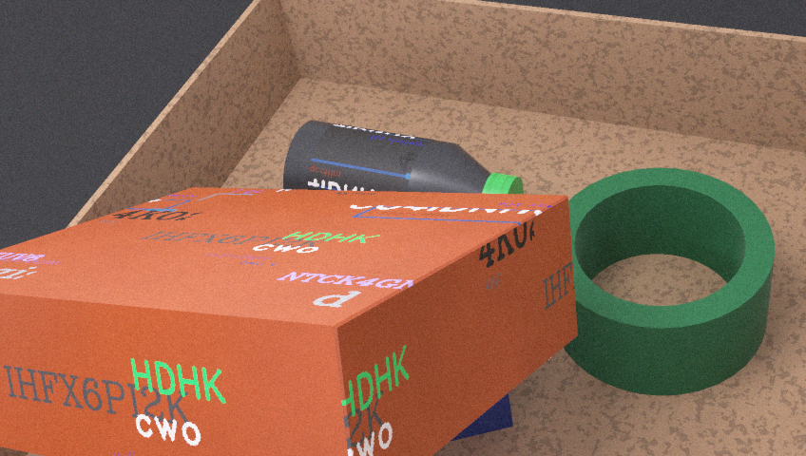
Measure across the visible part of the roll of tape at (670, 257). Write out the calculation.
Real size ≈ 11.0 cm
Endpoints: (666, 394), (673, 168)
Size in pixels = √((673 - 666)² + (394 - 168)²) = 226 px
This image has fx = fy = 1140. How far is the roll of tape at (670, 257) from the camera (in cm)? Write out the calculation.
Depth = focal length × real size / size in pixels = 1140 × 11.0 / 226 = 55.5 cm
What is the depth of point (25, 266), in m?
0.418
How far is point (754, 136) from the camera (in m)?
0.620
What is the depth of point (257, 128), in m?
0.692
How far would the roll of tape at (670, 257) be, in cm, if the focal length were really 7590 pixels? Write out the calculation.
Depth = focal length × real size / size in pixels = 7590 × 11.0 / 226 = 369.4 cm
